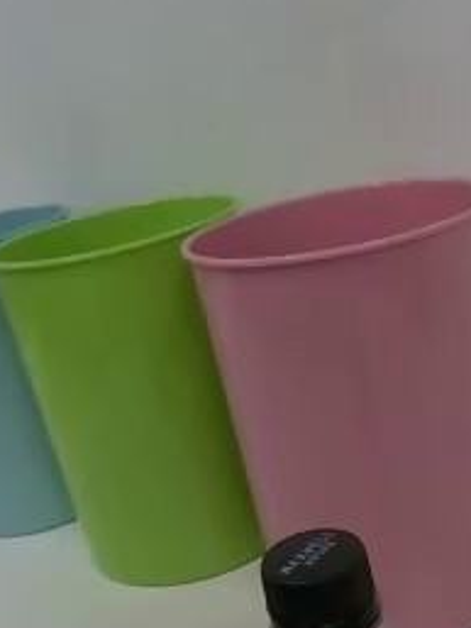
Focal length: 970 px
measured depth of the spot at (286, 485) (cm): 48.1
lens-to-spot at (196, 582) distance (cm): 60.1
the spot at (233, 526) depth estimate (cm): 59.6
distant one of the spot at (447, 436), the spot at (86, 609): spot at (86, 609)
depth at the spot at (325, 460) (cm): 46.3
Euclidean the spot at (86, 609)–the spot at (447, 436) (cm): 27.5
